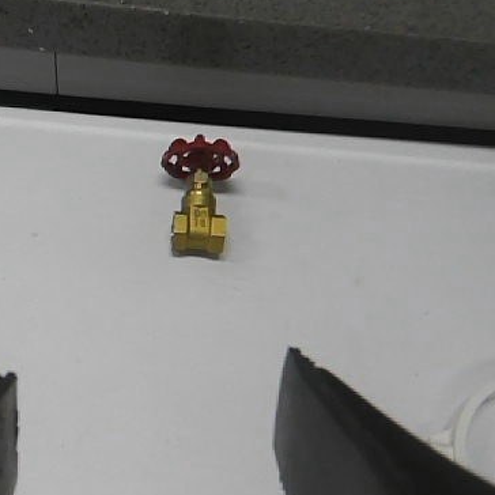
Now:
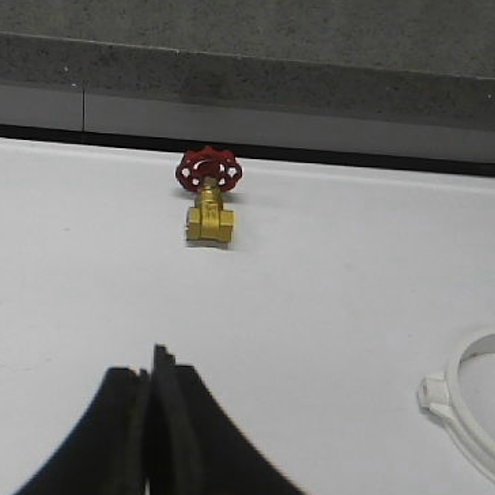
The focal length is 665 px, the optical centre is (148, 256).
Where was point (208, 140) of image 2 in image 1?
[204, 108]
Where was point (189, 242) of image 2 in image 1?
[175, 252]
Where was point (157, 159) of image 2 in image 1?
[143, 133]
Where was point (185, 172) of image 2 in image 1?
[173, 159]
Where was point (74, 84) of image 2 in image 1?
[41, 48]
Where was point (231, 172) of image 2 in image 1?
[227, 160]
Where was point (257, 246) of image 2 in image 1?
[253, 255]
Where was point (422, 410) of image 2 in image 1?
hidden
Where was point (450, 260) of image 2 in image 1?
[474, 271]
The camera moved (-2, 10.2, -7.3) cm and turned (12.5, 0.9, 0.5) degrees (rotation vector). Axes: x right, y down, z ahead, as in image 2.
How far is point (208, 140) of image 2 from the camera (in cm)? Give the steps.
Match in image 1: (204, 108)
Lens distortion: small
With the camera's turn undone = (204, 108) rotated by (-12.5, -0.9, -0.5) degrees = (192, 255)
Parallax in y = 255 - 140 = 115 px
Pixels from centre = 255 - 256 = -1 px
Depth = (focal length · move down - pixels from centre · move ahead) / parallax = (665 · 10.2 - (-1) · (-7.3)) / 115 = (6783 - 7.3) / 115 = 6775.7 / 115 = 58.9 cm
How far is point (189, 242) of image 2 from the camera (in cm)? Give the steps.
Match in image 1: (175, 252)
Lens distortion: small
With the camera's turn undone = (175, 252) rotated by (-12.5, -0.9, -0.5) degrees = (166, 399)
Parallax in y = 399 - 242 = 157 px
Pixels from centre = 399 - 256 = 143 px
Depth = (focal length · move down - pixels from centre · move ahead) / parallax = (665 · 10.2 - 143 · (-7.3)) / 157 = (6783 - (-1043.9)) / 157 = 7826.9 / 157 = 49.9 cm
